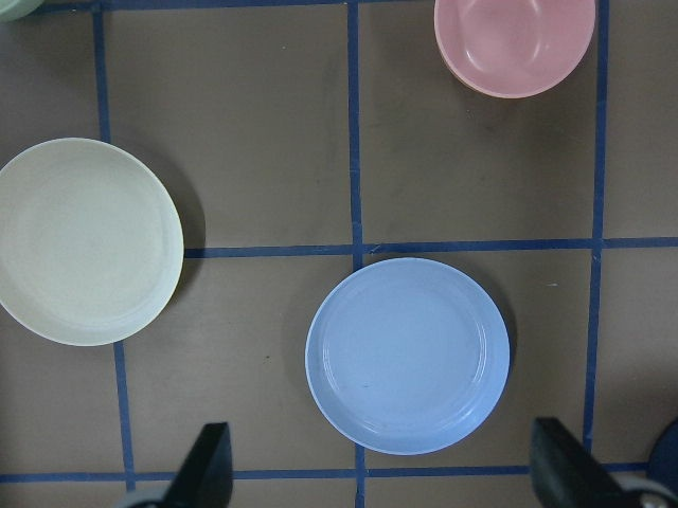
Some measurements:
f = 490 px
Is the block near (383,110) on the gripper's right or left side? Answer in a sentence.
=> I can't see the block here.
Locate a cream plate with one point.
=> (86,240)
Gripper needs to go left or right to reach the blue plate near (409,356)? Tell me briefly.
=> Hmm, right.
